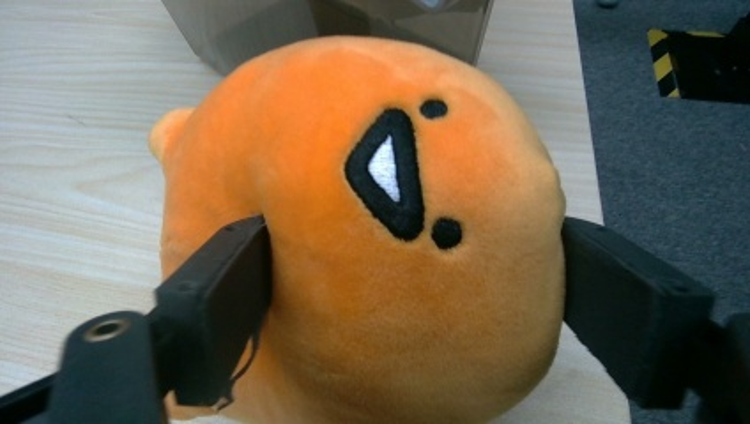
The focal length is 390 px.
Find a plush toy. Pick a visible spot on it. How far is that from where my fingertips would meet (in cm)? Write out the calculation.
Where the fingertips would meet: at (404, 241), depth ≈ 11.2 cm
Plush toy: at (358, 138), depth ≈ 7.3 cm
Ahead = object depth - fingertip depth = 7.3 - 11.2 = -3.9 cm
Right of the fingertips ≈ -1.2 cm
Down from the fingertips ≈ -2.2 cm
Distance = √(ahead² + right² + down²) = √((-3.9)² + (-1.2)² + (-2.2)²) = 4.6 cm
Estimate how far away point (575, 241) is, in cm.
8.2
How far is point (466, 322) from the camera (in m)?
0.072
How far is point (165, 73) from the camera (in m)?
0.295
